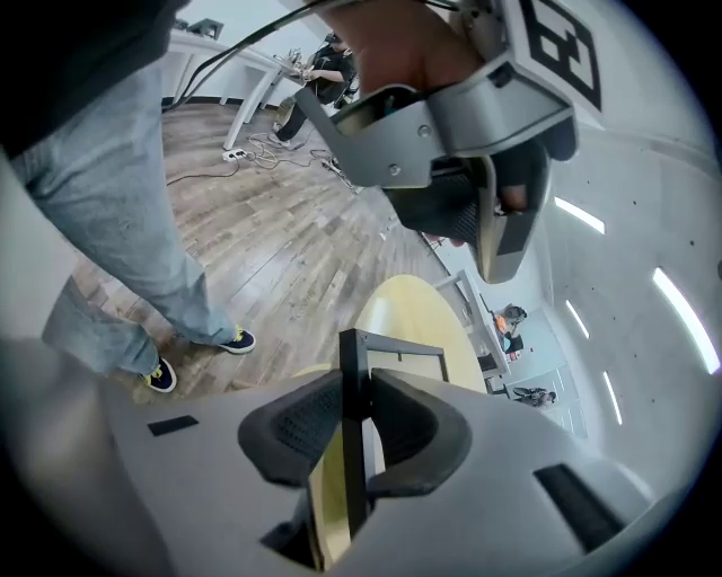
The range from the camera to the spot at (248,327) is 69.5 centimetres.
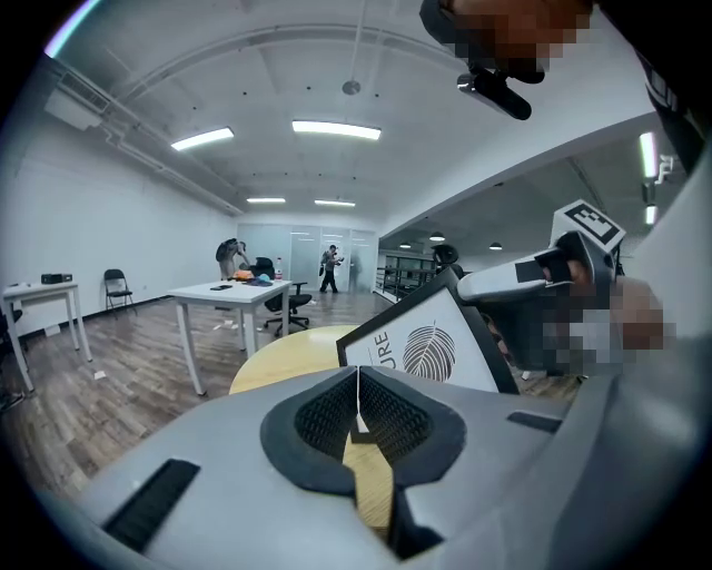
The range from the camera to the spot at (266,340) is 188.1 centimetres.
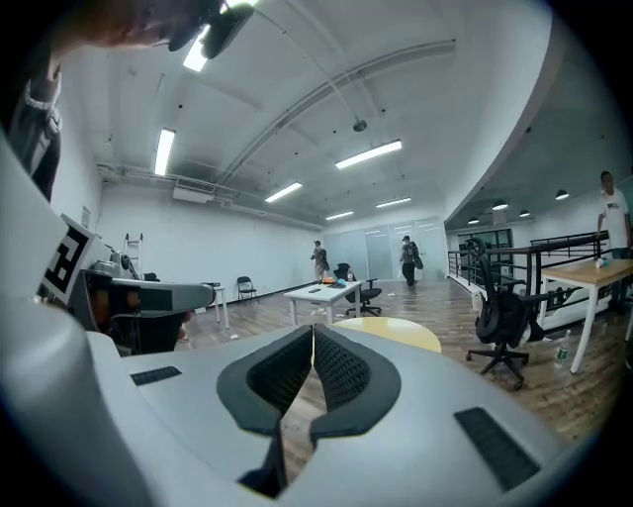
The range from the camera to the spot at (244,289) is 429.6 centimetres.
